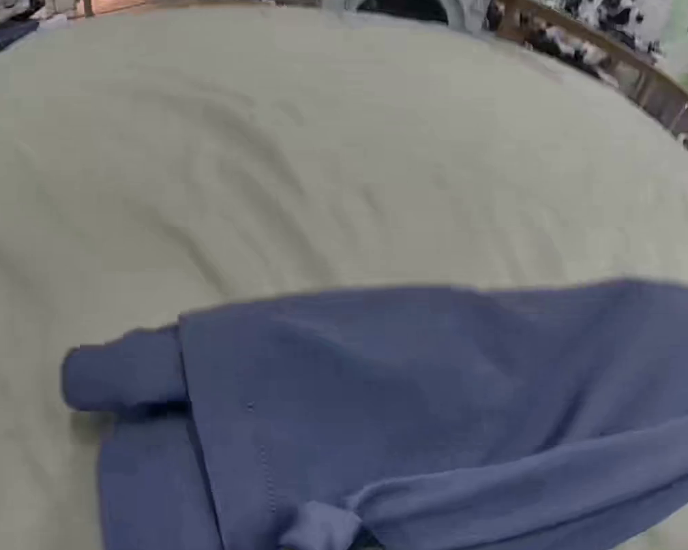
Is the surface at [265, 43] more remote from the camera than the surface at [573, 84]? No
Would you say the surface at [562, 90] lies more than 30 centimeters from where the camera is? Yes
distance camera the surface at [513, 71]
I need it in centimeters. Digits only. 61.3
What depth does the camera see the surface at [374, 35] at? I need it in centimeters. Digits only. 59.2
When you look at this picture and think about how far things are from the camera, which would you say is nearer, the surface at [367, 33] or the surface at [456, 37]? surface at [367, 33]
